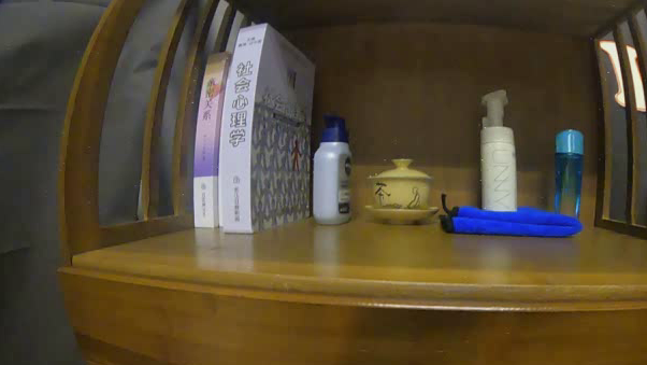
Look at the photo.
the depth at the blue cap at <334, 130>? About 392 mm.
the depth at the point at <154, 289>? About 185 mm.
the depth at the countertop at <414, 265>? About 189 mm.
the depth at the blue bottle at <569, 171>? About 347 mm.
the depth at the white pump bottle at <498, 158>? About 383 mm.
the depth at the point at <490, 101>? About 406 mm.
